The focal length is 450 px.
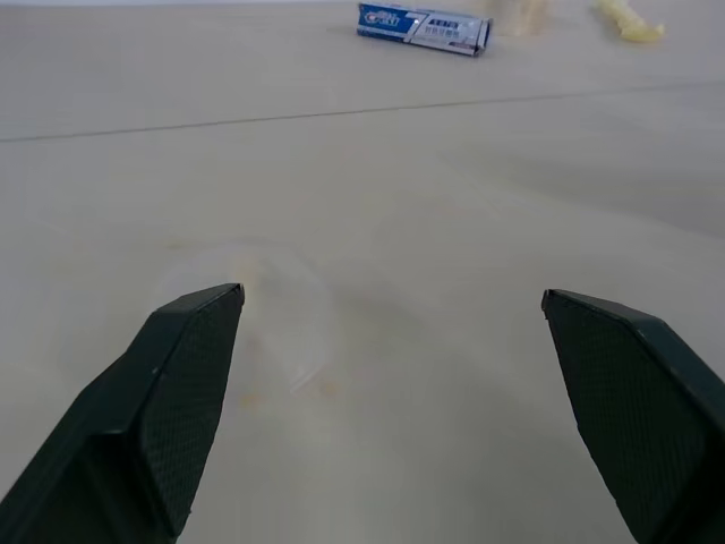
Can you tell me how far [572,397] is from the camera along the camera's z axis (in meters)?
0.09

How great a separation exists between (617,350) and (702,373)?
0.01 metres

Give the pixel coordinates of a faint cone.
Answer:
(266, 319)

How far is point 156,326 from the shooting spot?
0.233ft

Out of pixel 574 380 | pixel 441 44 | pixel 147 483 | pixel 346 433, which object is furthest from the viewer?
pixel 441 44

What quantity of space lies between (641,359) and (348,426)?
0.09 meters

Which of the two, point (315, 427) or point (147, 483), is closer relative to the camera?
point (147, 483)

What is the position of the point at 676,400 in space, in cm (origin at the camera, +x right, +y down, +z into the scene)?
(4.3, 1.8, 6.1)

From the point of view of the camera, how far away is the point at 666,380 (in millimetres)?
62

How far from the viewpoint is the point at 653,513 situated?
0.212ft

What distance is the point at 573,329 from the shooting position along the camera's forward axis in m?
0.09

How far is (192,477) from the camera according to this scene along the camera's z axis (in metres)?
0.07

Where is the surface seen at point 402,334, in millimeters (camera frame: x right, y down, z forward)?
(14, 23, 165)

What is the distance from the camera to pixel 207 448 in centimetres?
7.7

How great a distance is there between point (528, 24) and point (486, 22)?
0.13 meters

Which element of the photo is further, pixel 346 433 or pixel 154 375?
pixel 346 433

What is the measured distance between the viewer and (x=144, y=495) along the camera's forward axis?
0.197ft

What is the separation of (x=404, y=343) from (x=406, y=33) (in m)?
0.43
